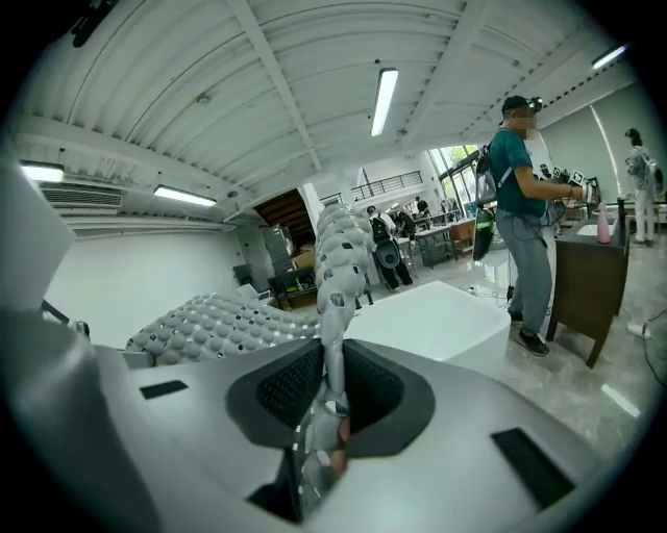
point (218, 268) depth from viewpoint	3.54 metres.
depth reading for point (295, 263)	3.41 metres.
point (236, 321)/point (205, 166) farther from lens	Point (205, 166).
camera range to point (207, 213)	2.99 metres.
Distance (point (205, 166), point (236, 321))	2.79 metres.
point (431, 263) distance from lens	3.23 metres.
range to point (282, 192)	3.37 metres.
